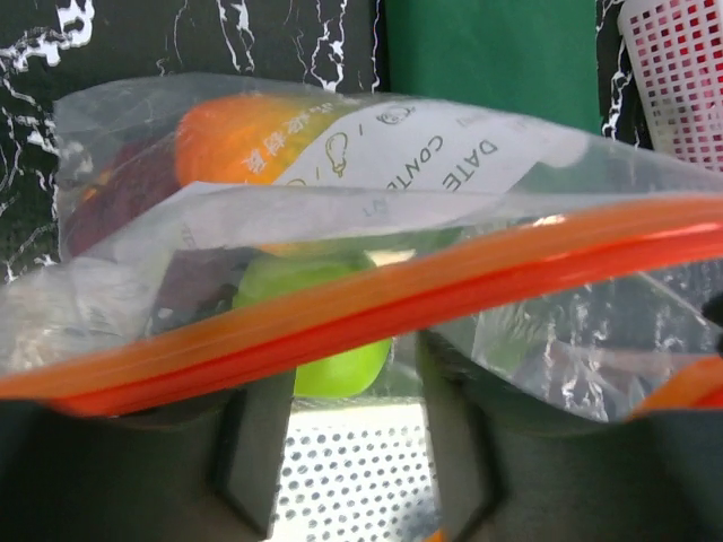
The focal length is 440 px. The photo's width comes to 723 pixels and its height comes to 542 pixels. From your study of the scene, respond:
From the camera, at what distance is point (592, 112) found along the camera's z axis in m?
0.406

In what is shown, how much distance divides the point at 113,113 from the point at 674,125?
0.497m

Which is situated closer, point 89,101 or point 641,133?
point 89,101

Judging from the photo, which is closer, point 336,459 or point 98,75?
point 98,75

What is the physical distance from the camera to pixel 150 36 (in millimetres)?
252

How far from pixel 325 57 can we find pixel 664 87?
0.347 metres

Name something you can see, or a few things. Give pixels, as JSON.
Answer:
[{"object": "orange zip strip", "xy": [475, 265]}]

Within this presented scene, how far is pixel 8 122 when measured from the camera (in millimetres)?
225

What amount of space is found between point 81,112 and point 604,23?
0.473 metres

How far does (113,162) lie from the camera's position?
24.0cm

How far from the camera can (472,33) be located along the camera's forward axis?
32.8cm

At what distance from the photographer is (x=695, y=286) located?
0.550m

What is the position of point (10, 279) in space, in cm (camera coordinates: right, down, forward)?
(-18.5, 0.2, 22.9)

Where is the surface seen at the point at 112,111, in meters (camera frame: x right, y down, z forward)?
(-0.140, -0.092, 0.244)

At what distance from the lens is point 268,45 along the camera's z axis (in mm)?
283

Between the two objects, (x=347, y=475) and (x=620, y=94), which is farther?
(x=620, y=94)

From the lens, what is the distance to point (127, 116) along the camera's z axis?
9.67 inches

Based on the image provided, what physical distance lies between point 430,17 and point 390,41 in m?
0.032
